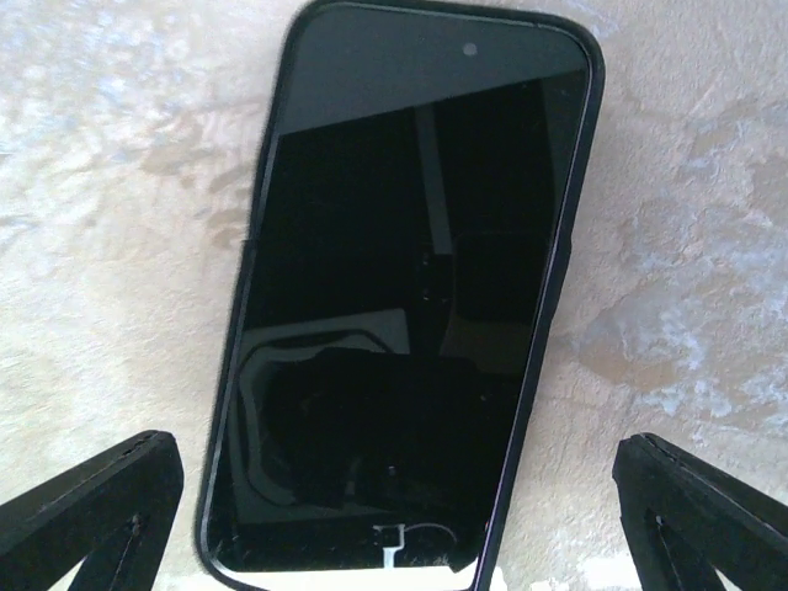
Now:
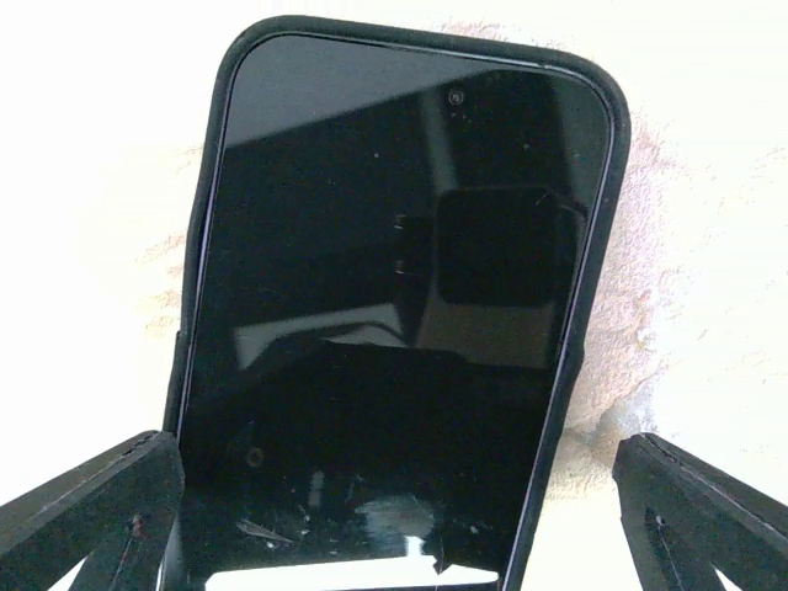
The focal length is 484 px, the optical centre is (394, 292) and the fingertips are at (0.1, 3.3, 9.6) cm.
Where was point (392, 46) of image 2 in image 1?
[421, 13]
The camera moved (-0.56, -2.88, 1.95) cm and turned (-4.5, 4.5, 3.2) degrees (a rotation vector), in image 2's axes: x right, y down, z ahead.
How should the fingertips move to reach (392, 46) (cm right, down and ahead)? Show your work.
In image 1: (421, 13)
Lens distortion: small
With the camera's turn undone = (421, 13) rotated by (4.5, -4.5, -3.2) degrees = (366, -40)
Parallax in y = -40 - 46 = -86 px
Pixels from centre = -40 - 292 = -332 px
Depth = (focal length × move down - pixels from centre × move ahead) / parallax = (484 × (-2.88) - (-332) × 1.95) / (-86) = (-1393.92 - (-647.4)) / (-86) = -746.52 / (-86) = 8.7 cm
Right of the camera = (x - centre x) × depth / focal length = (392 - 394) × 8.7 / 484 = 0.0 cm
Down from the camera = (y - centre y) × depth / focal length = (46 - 292) × 8.7 / 484 = -4.4 cm
From the fingertips = (right, down, depth) - fingertips = (0.0, -4.4, 8.7) - (0.1, 3.3, 9.6) = (-0.1, -7.7, -0.9) cm
Between the fingers? no
